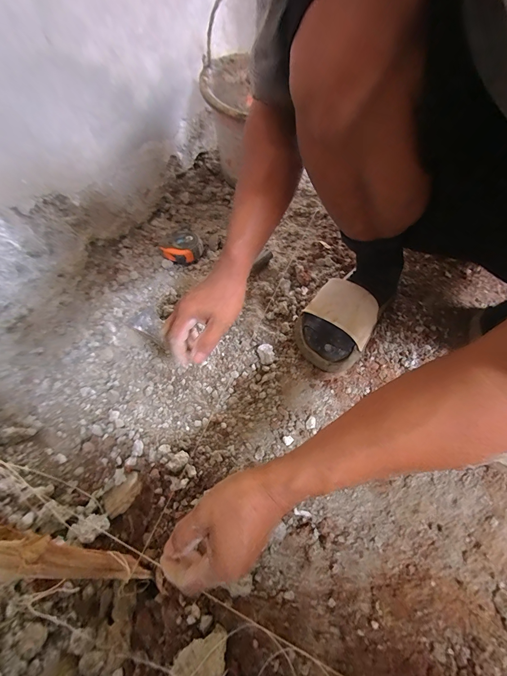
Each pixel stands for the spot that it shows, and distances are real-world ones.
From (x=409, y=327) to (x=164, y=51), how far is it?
681 millimetres

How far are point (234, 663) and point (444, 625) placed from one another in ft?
0.667

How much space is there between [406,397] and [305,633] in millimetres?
254

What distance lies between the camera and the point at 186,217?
0.671 metres

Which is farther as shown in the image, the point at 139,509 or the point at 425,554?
the point at 139,509

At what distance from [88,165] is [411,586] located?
0.709 meters

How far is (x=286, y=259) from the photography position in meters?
0.590

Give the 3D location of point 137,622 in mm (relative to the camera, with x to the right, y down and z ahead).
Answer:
(-122, 298, 310)

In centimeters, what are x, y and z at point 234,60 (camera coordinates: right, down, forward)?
(-4.2, -60.7, 64.6)

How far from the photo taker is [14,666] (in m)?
0.263

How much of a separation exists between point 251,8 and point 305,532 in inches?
44.84

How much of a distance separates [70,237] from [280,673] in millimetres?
615

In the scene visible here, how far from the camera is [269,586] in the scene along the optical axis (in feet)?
1.001

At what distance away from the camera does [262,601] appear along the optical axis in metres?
0.298

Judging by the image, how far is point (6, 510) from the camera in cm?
34.8

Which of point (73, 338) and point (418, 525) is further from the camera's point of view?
point (73, 338)

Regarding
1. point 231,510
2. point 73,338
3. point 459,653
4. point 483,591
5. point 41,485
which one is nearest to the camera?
point 231,510

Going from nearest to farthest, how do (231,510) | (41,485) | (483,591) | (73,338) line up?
(231,510), (483,591), (41,485), (73,338)

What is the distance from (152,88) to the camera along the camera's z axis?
55.6 cm

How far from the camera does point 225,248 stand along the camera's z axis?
0.365 m

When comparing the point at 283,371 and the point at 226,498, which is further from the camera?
the point at 283,371

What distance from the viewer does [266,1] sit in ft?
0.716

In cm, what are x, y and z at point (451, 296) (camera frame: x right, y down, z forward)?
(36.4, -7.6, 54.2)
